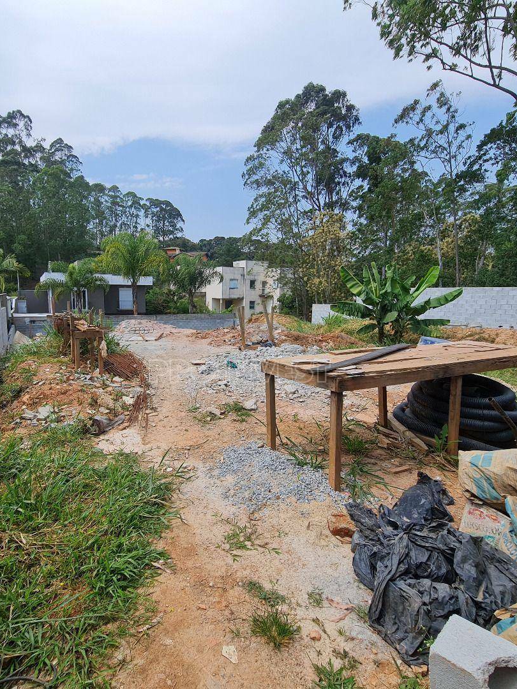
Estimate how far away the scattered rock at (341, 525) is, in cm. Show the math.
Edges: (327, 525), (354, 525)
True span ≈ 21.6 cm
Span in pixels = 354 - 327 = 27 px
Focal length ≈ 390 px
Distance from the camera = focal length * true span / span in pixels = 390 * 21.6 / 27 = 312.0 cm
